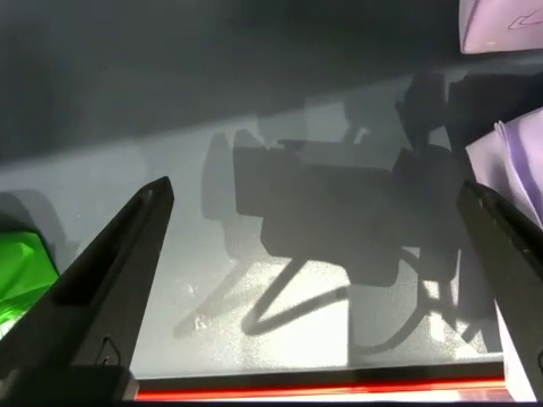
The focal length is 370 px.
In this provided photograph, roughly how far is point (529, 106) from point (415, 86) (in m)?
0.049

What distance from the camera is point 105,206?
0.207 m

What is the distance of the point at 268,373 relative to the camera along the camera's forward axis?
7.38 inches

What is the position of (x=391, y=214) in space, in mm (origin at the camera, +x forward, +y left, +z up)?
(170, -56, -5)

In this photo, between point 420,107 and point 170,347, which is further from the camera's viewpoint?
point 170,347

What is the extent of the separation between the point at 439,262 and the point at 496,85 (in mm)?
82

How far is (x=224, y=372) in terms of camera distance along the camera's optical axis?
193mm

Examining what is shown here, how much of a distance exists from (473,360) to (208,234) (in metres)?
0.140

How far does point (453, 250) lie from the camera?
16.3cm

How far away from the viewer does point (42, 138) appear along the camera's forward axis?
21.7cm

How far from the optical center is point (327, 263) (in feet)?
0.581

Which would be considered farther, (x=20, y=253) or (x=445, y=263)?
(x=20, y=253)

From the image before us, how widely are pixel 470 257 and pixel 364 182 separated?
5.8 cm

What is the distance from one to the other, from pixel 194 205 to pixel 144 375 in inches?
3.87

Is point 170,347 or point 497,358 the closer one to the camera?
point 497,358

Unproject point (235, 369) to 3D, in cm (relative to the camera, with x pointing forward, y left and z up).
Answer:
(19.0, 1.8, -8.5)

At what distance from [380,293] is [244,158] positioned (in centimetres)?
9.2

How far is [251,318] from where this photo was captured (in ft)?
0.610

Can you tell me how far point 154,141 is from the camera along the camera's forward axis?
200mm

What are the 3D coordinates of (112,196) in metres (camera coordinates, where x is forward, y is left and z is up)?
(0.206, 0.086, 0.004)

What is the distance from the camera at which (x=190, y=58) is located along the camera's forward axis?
0.635 ft
